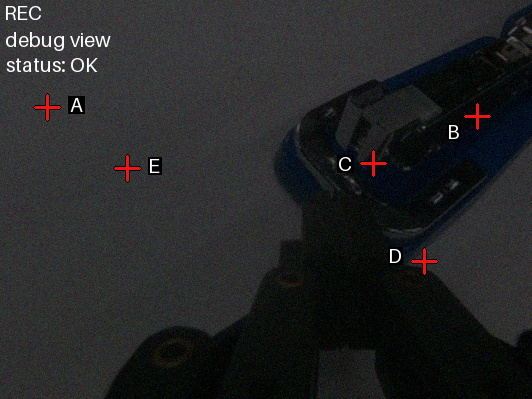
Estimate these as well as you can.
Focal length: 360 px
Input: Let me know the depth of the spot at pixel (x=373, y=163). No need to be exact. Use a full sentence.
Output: Measured from the camera, the spot at pixel (x=373, y=163) is 9 cm away.
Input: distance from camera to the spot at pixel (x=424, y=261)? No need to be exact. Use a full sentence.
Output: Seen from the camera, the spot at pixel (x=424, y=261) lies at a depth of 11 cm.
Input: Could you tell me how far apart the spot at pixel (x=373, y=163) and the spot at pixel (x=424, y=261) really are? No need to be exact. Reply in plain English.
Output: Straight-line distance, the spot at pixel (x=373, y=163) to the spot at pixel (x=424, y=261): 4 cm.
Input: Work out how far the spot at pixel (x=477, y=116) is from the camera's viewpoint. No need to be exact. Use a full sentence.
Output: The depth of the spot at pixel (x=477, y=116) is 11 cm.
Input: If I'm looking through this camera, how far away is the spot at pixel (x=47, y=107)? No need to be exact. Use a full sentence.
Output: The estimated depth of the spot at pixel (x=47, y=107) from the camera is 13 cm.
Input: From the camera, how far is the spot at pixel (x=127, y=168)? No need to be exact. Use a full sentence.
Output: The estimated depth of the spot at pixel (x=127, y=168) from the camera is 12 cm.
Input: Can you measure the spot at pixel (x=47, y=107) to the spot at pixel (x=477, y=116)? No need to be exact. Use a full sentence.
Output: The 3D distance between the spot at pixel (x=47, y=107) and the spot at pixel (x=477, y=116) comes to 14 cm.
